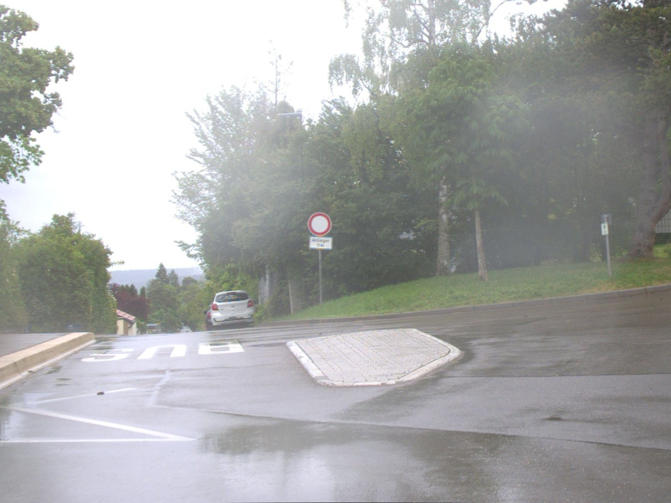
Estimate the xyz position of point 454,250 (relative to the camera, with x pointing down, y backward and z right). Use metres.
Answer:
(-0.04, -37.20, 3.09)

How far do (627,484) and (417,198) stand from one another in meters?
33.3

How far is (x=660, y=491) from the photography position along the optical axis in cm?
825

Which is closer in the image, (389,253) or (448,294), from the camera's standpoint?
(448,294)

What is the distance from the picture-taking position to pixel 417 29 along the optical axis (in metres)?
38.4

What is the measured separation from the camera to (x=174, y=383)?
14945 mm

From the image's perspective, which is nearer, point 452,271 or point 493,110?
point 493,110

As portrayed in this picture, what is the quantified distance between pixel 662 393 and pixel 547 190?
28.2m

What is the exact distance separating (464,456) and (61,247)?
4081cm

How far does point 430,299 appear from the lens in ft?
100

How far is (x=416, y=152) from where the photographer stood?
36.3m

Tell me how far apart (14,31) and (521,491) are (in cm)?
2402

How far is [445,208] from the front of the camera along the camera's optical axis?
39916mm

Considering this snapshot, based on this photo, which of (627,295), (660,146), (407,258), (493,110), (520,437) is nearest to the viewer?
(520,437)

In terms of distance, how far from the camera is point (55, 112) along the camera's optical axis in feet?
96.6

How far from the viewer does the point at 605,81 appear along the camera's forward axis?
34.2 m

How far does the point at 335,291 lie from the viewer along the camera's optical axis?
39.7m

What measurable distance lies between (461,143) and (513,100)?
5209 millimetres

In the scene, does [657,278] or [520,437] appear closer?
[520,437]

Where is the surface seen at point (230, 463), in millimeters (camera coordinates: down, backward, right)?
(1351, -9225, -672)

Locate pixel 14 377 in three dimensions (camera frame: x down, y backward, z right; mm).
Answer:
(1363, -15740, -3508)

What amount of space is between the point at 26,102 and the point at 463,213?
48.6 ft

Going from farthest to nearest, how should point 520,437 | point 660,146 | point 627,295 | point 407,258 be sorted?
1. point 407,258
2. point 660,146
3. point 627,295
4. point 520,437
